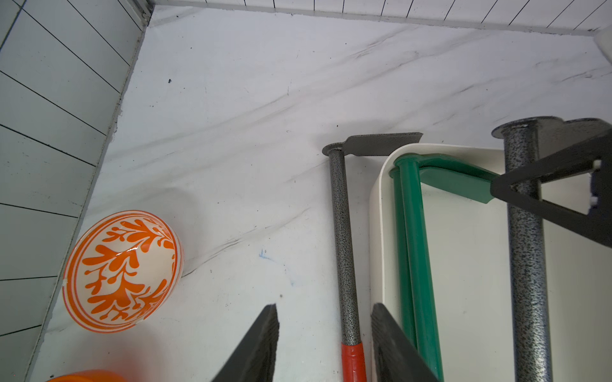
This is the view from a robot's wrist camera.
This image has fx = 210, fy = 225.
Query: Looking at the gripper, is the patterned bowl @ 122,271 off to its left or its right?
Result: Easy: left.
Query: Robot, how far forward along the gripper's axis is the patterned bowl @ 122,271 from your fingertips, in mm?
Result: Close to 125 mm.
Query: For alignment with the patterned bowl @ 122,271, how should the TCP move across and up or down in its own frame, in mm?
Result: It's 228 mm left and 107 mm down in the gripper's frame.
